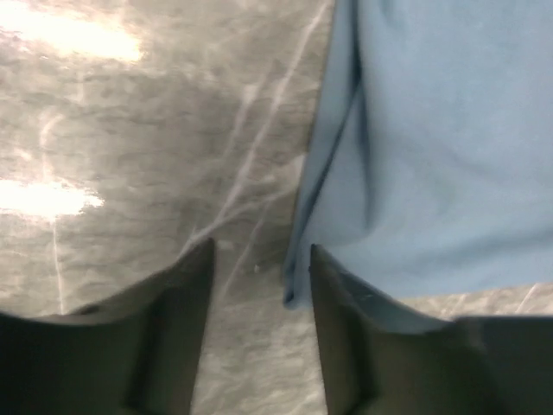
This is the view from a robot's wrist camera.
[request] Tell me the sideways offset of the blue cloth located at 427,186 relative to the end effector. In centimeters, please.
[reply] Should be 9.6 cm right.
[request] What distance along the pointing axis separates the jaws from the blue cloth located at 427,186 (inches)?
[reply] Around 2.3 in to go.
